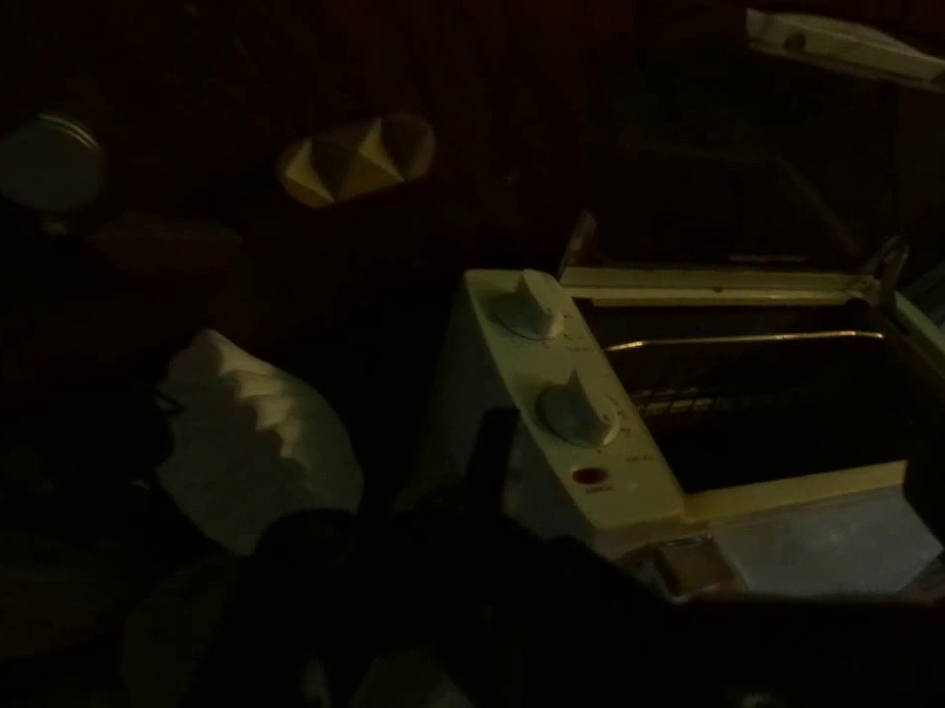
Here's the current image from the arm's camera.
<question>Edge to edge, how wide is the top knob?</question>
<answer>1.4 inches</answer>
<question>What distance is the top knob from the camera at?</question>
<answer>15.2 inches</answer>
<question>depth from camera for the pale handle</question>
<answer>15.1 inches</answer>
